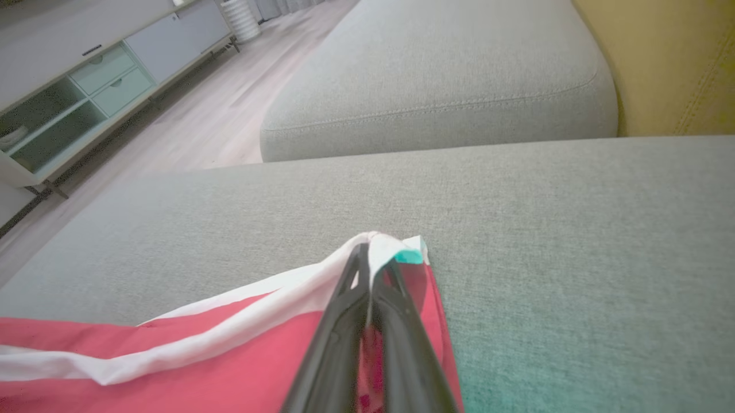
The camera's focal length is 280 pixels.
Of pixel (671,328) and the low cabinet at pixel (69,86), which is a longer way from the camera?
The low cabinet at pixel (69,86).
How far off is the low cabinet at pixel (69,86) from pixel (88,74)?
I'd say 12.6 cm.
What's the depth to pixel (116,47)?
Somewhere near 171.8 cm.
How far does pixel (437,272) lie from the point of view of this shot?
It's about 16.2 cm away.
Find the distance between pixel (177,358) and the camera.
Somewhere near 14.4 cm.
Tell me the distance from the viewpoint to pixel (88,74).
Its depth is about 159.9 cm.
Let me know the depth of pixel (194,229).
27.3 cm from the camera.
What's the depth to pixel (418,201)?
I'd say 21.0 cm.
